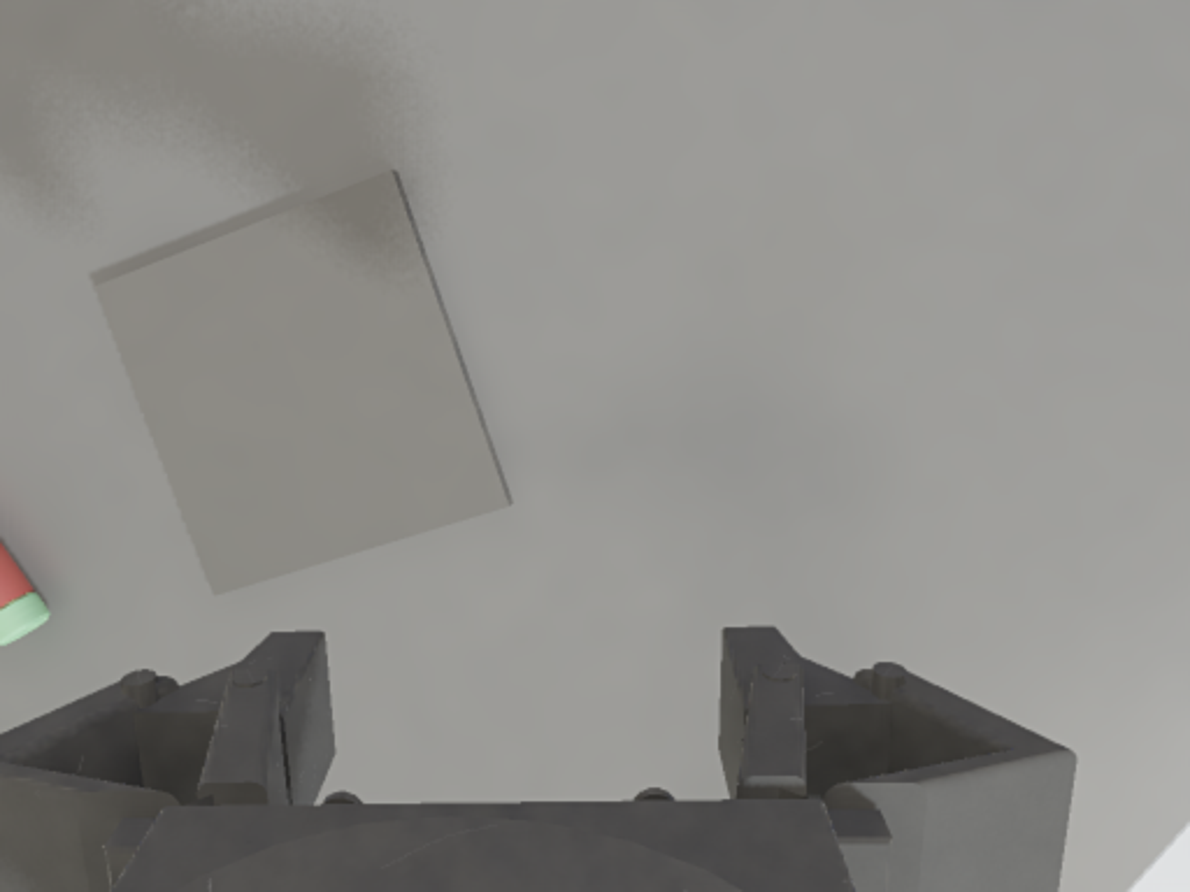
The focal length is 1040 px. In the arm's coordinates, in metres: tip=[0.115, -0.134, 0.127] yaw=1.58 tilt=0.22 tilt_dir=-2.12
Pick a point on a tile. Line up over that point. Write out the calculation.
Tile: pixel (305, 386)
Going straight down, the gripper lands at: (626, 526)
Gap right in the picture ≈ -0.085 m
Gap up in the picture ≈ 0.035 m
Picture right, in the arm's axes = (cos(yaw), sin(yaw)) = (cos(1.58), sin(1.58)) = (-0.009, 1.000)
Picture up, in the arm's axes = (-sin(yaw), cos(yaw)) = (-1.000, -0.009)
Move = gap right × picture right + gap up × picture up = -0.085 × (-0.009, 1.000) + 0.035 × (-1.000, -0.009) = (-0.034, -0.085) m
Goal = tip + move = (0.115, -0.134) + (-0.034, -0.085) = (0.081, -0.219) m
Length of the move = √((-0.034)² + (-0.085)²) = 0.092 m
Lined up before the move (within 0.02 m)? 0.092 ≥ 0.02, so no
